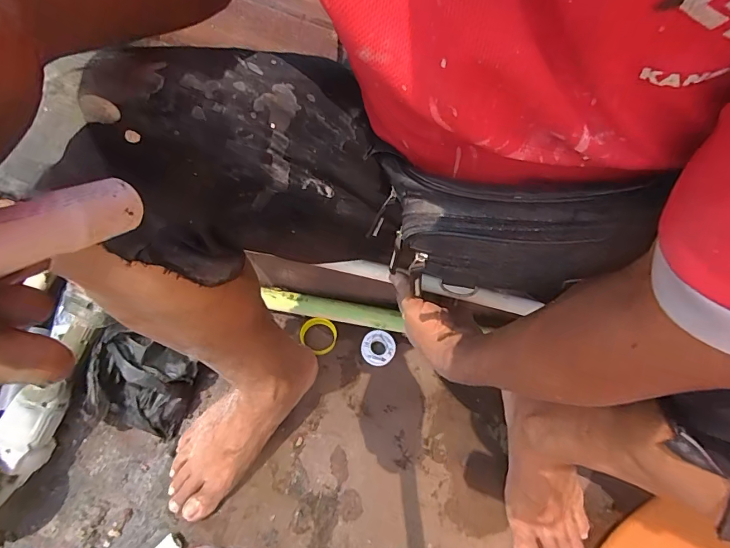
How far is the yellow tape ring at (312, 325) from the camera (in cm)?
65.7
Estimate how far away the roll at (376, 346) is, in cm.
65.5
